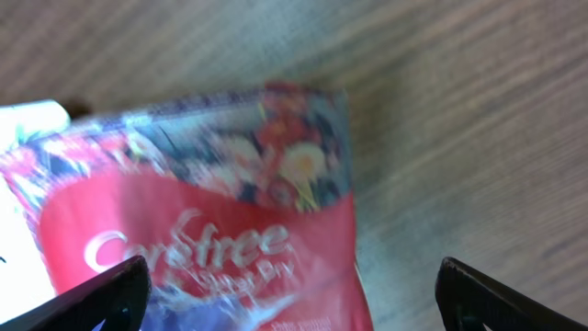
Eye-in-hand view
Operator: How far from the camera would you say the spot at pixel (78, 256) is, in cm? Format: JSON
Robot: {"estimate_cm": 10.7}
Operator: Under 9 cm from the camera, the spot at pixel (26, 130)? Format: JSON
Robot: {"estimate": false}
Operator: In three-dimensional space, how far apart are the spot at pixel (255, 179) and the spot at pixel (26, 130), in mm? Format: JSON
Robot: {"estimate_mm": 118}
